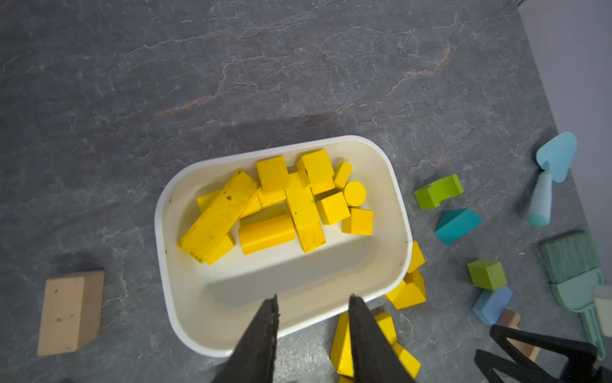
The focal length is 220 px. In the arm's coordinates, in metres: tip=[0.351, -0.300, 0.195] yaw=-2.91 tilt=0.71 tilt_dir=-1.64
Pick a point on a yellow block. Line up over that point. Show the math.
Yellow block: pixel (260, 236)
Spot straight below the gripper: (272, 263)
Offset right in the picture ≈ -0.016 m
Offset up in the picture ≈ 0.031 m
Picture right, in the arm's axes = (cos(yaw), sin(yaw)) = (cos(-2.91), sin(-2.91)) = (-0.973, -0.230)
Picture up, in the arm's axes = (-sin(yaw), cos(yaw)) = (0.230, -0.973)
Move = offset right · picture right + offset up · picture up = -0.016 · (-0.973, -0.230) + 0.031 · (0.230, -0.973) = (0.023, -0.026) m
Target = tip + move = (0.351, -0.300) + (0.023, -0.026) = (0.374, -0.326) m
Length of the move = √(0.023² + (-0.026)²) = 0.035 m
Already lined up (within 0.02 m)? 0.035 ≥ 0.02, so no
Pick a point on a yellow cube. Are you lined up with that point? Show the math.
Yellow cube: pixel (358, 224)
Spot straight below the gripper: (272, 263)
Offset right in the picture ≈ 0.099 m
Offset up in the picture ≈ 0.044 m
Picture right, in the arm's axes = (cos(yaw), sin(yaw)) = (cos(-2.91), sin(-2.91)) = (-0.973, -0.230)
Picture up, in the arm's axes = (-sin(yaw), cos(yaw)) = (0.230, -0.973)
Move = offset right · picture right + offset up · picture up = 0.099 · (-0.973, -0.230) + 0.044 · (0.230, -0.973) = (-0.086, -0.066) m
Target = tip + move = (0.351, -0.300) + (-0.086, -0.066) = (0.265, -0.366) m
Length of the move = √((-0.086)² + (-0.066)²) = 0.108 m
Lined up (within 0.02 m)? 0.108 ≥ 0.02, so no
